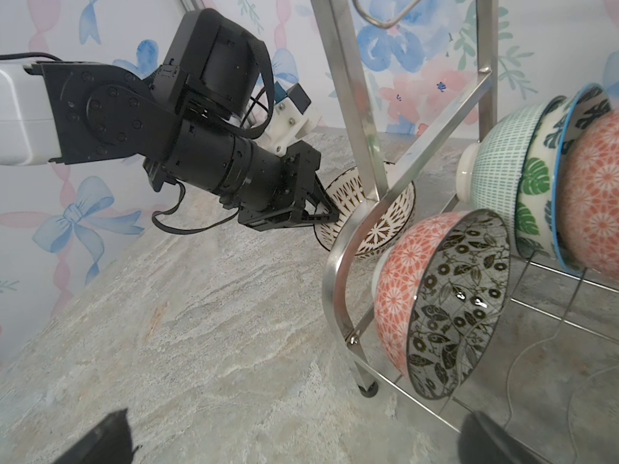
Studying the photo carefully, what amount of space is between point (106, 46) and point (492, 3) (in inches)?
23.01

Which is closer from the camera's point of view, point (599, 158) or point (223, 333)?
point (599, 158)

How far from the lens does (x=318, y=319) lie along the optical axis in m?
0.369

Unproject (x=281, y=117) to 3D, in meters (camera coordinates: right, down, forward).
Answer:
(-0.032, -0.116, 0.376)

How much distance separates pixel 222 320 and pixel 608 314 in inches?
14.48

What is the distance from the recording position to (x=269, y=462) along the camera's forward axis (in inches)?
11.51

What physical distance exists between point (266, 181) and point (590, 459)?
302 mm

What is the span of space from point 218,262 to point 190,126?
0.252 m

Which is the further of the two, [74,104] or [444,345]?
[444,345]

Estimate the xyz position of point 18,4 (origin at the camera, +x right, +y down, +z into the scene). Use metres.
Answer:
(-0.413, -0.303, 0.475)

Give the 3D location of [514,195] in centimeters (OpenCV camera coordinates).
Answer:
(13.4, -2.2, 23.4)

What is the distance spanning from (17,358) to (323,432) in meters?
0.488

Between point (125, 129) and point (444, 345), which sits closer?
point (125, 129)

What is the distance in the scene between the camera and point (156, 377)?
38.9 centimetres

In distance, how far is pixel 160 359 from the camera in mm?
404

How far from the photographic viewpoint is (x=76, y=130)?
213mm

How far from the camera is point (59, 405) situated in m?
0.409

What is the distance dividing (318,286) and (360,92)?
25.0 cm

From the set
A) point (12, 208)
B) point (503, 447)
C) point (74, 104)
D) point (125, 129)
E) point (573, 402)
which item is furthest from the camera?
point (12, 208)

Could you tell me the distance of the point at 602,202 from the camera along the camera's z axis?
204mm

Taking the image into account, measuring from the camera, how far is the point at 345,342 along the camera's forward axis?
249mm

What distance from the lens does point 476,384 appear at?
0.281 meters

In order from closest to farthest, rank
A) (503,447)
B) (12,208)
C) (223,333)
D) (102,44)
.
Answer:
1. (503,447)
2. (223,333)
3. (12,208)
4. (102,44)
